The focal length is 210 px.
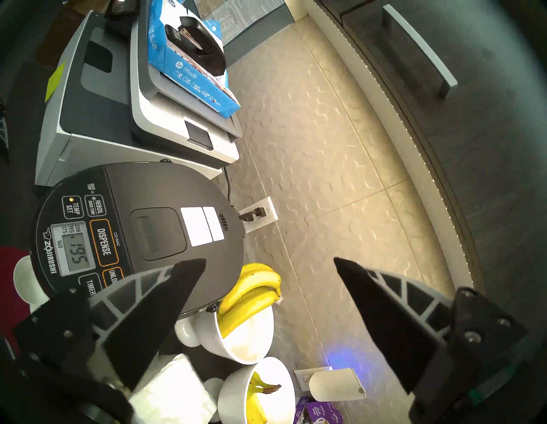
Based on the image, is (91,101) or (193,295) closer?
(193,295)

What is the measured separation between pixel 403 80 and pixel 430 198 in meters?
0.288

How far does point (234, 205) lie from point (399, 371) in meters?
0.634

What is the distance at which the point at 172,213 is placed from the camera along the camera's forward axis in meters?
0.247

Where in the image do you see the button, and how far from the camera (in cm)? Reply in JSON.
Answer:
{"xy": [104, 242], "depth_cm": 17.1}

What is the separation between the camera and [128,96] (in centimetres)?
37.8

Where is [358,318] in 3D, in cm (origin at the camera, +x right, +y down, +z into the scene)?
(22.7, 28.6, 50.3)

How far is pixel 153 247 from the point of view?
0.685ft

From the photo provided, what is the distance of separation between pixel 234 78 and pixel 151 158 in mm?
477

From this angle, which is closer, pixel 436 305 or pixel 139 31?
pixel 436 305

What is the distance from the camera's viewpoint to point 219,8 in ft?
2.539

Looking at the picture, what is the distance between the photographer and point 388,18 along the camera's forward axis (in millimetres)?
169

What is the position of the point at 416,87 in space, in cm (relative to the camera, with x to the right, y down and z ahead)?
(13.8, -11.3, 17.1)

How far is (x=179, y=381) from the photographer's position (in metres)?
0.370

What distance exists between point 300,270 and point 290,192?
223mm

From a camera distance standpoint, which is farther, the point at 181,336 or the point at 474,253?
the point at 181,336

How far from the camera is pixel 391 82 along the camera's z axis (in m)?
0.183

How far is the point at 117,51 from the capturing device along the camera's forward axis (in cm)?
38.4
